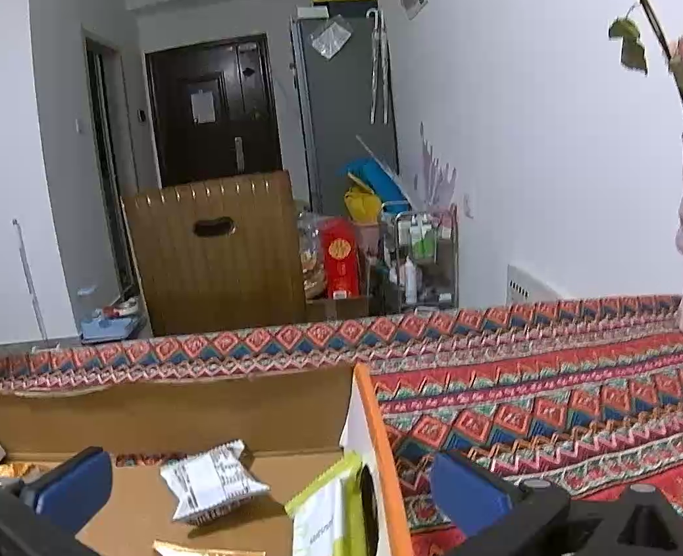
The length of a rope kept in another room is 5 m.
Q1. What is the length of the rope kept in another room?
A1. 5 m

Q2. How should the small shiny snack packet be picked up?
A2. Gently, without crushing it.

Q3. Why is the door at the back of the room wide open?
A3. The dark door at the back is actually closed.

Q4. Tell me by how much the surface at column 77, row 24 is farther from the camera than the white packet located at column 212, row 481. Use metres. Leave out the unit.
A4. 2.50

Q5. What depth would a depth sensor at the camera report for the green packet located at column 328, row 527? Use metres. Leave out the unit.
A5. 0.22

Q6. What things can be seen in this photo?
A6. There is an open box with packets in it, a patterned cloth, a dark door, a wire cart and a tall grey cabinet or fridge.

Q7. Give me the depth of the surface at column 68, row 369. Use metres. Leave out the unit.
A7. 0.51

